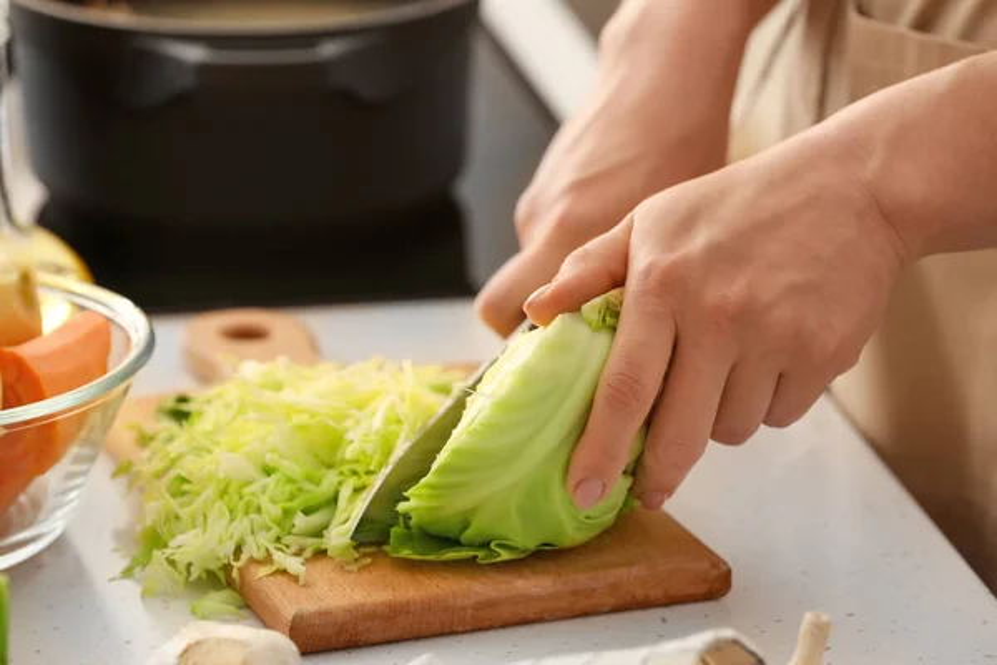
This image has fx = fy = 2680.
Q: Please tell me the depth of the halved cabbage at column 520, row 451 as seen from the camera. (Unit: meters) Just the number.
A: 0.992
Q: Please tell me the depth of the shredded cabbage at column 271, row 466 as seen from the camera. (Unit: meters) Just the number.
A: 1.055
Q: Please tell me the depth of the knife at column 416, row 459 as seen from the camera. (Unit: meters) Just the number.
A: 1.023
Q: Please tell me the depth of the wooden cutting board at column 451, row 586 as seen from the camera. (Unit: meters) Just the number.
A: 0.999
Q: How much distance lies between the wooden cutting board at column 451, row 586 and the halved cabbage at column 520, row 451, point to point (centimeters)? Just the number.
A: 5.7
